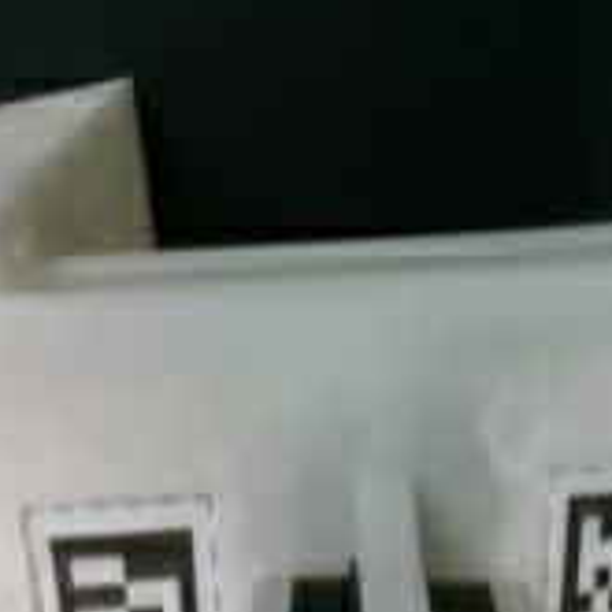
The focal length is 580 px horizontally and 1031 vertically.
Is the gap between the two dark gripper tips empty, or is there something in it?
There is a pale upright strip between the dark tips.

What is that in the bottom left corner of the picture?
It is a black-and-white square printed marker with a white border.

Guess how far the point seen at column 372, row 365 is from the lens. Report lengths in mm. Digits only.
99

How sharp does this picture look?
Blurry and low resolution.

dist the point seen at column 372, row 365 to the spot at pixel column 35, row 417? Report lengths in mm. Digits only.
57

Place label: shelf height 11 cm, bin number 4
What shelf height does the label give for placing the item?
The label gives a shelf height of 11 cm.

